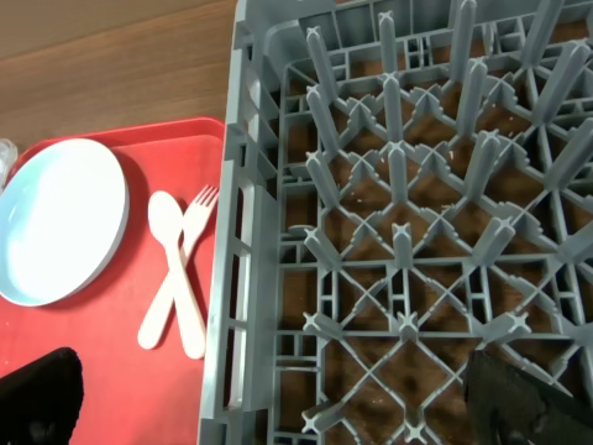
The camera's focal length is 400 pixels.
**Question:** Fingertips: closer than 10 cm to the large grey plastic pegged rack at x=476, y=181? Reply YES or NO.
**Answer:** NO

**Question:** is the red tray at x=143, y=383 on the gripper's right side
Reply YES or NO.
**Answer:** NO

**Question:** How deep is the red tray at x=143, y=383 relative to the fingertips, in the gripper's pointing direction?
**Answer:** ~0.181 m

